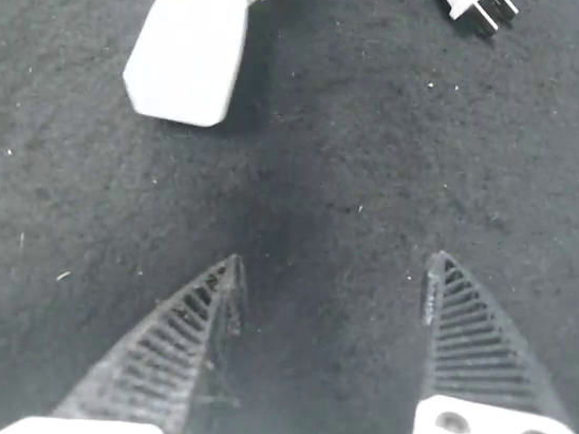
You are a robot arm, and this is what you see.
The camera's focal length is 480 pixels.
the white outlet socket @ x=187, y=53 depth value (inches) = 5.7
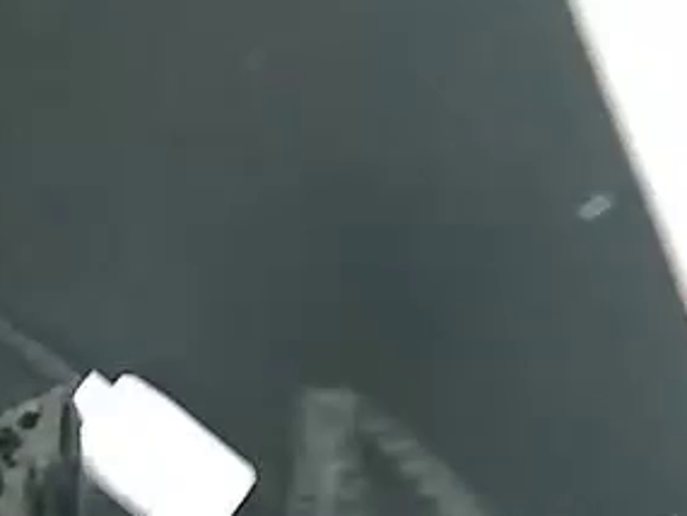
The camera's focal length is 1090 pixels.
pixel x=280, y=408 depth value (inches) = 13.7
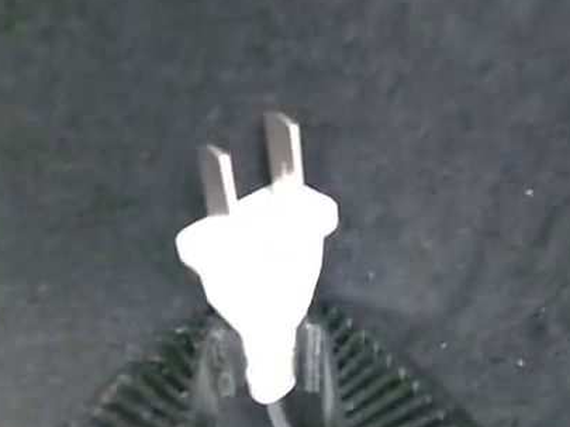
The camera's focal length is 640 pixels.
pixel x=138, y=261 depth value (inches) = 4.5
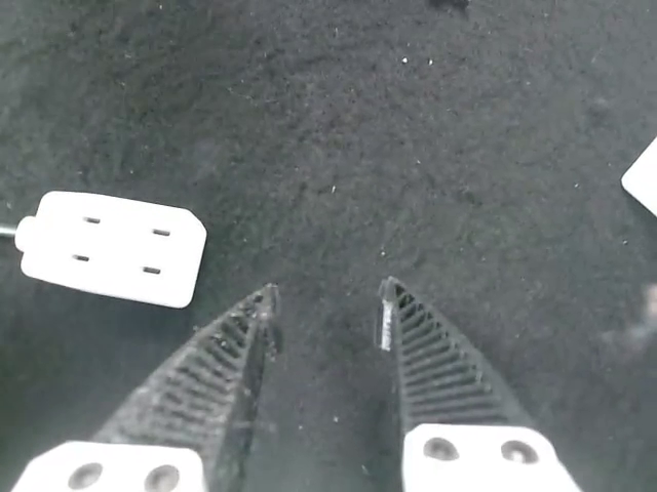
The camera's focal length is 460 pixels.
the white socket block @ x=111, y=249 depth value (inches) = 5.6
